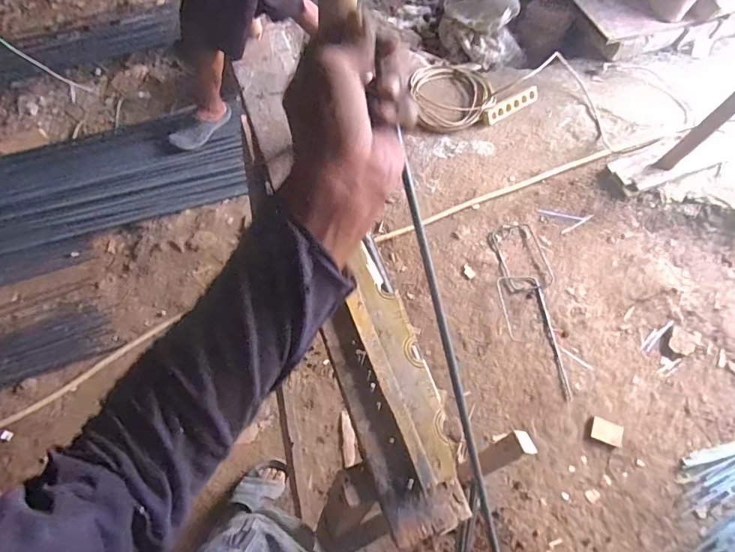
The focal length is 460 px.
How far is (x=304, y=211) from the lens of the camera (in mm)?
267

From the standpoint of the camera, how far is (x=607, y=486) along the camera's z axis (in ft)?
4.846

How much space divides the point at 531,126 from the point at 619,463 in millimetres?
1454

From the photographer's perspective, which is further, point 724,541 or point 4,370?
point 4,370

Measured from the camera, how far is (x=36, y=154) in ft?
6.612

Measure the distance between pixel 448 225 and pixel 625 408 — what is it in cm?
90.3

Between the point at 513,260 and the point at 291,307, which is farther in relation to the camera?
the point at 513,260

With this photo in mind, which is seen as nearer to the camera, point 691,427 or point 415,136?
point 691,427

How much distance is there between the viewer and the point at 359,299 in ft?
2.598

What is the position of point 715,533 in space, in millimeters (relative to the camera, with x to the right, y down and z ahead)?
(1050, 776, 1382)

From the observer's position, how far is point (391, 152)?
0.928 ft

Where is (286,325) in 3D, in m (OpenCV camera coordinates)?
(-0.050, 0.030, 0.282)

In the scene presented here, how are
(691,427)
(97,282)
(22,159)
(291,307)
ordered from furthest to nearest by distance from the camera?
(22,159), (97,282), (691,427), (291,307)

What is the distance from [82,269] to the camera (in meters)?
1.902

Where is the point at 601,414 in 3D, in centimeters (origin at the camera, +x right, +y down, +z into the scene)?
(78.4, 46.4, 153.9)

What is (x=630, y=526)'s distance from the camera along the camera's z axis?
1425 mm

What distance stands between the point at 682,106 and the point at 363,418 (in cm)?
244.6

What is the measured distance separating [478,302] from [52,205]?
183.1cm

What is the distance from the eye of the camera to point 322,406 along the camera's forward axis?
1501 millimetres

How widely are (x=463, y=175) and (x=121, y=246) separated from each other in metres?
1.457

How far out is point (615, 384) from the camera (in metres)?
1.568

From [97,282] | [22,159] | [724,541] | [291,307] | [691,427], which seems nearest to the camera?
[291,307]

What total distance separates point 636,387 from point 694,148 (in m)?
1.104
